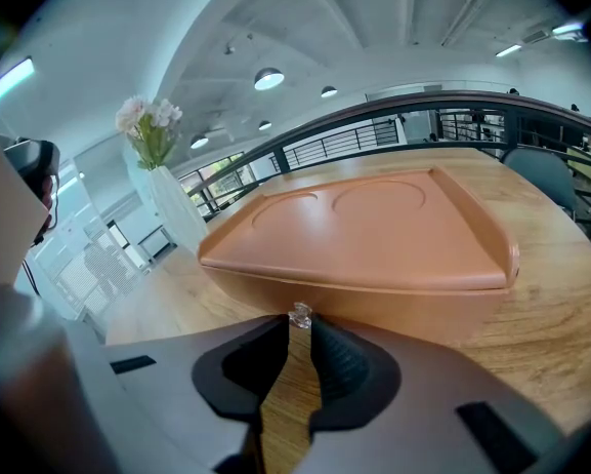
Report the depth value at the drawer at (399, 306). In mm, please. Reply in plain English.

The z-distance from the camera to the drawer at (399, 306) is 69 millimetres.

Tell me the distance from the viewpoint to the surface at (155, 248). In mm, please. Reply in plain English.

Relative to the camera, the surface at (155, 248) sits at a depth of 3507 millimetres.

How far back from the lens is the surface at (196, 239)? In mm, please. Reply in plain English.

From the viewpoint of this photo, the surface at (196, 239) is 318 millimetres away.

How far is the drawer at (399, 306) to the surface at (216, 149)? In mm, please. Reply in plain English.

Measured in 3D, the distance from the drawer at (399, 306) to the surface at (216, 149) is 6262 millimetres.

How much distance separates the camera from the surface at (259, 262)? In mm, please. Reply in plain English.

The surface at (259, 262) lies at roughly 117 millimetres from the camera.

